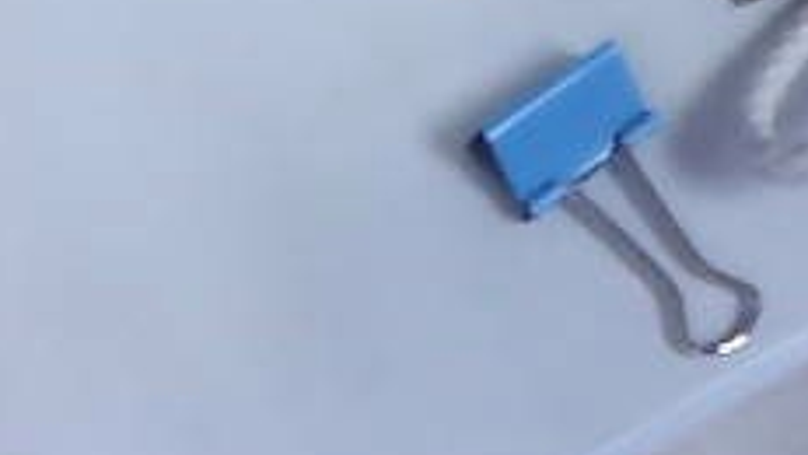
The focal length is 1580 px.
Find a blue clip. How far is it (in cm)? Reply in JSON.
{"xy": [575, 127], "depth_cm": 23.6}
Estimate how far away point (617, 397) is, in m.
0.227
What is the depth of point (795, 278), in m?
0.239
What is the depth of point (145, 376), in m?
0.217
